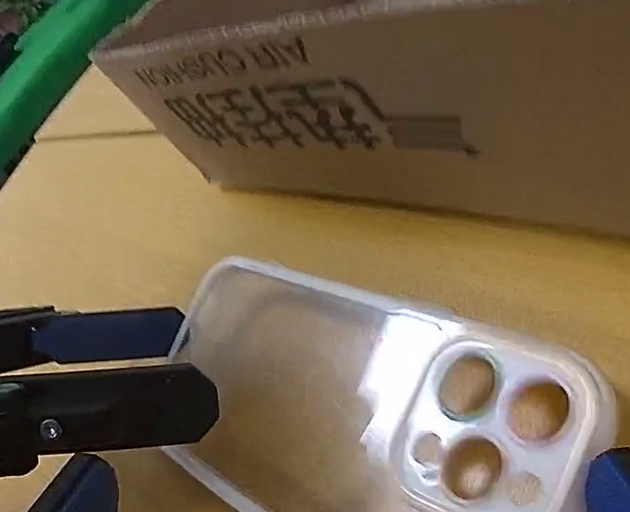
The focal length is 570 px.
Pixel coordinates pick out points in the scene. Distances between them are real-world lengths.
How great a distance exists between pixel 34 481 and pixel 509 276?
24.2 cm

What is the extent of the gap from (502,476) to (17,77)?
1285 mm

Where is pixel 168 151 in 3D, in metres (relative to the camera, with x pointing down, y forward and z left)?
(-0.068, 0.354, 0.094)

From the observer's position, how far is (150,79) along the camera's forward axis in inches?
8.04

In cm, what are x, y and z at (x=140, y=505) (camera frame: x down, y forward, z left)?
(9.4, 19.4, 6.8)

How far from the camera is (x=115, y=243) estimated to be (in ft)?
1.065

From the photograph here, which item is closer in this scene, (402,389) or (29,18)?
(402,389)

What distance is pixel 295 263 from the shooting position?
8.68 inches

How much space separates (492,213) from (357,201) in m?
0.064

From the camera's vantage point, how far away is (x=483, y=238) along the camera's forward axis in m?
0.176

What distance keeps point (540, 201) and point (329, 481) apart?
0.100 meters

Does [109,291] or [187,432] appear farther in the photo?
[109,291]

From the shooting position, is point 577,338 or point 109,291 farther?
point 109,291

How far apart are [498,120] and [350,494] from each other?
0.354 ft

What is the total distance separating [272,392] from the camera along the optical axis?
0.617 ft

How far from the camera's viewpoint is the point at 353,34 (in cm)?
12.7

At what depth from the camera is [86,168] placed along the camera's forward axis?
0.434 m

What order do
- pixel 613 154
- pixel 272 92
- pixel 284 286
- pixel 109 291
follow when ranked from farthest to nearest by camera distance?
1. pixel 109 291
2. pixel 284 286
3. pixel 272 92
4. pixel 613 154

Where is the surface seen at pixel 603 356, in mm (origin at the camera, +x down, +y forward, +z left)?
(26, 133, -75)

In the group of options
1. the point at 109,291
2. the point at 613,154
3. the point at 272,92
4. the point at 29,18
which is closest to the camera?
the point at 613,154

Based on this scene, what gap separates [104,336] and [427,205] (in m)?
0.125

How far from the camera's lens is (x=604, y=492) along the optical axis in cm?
9.2

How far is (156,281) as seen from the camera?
27.3cm
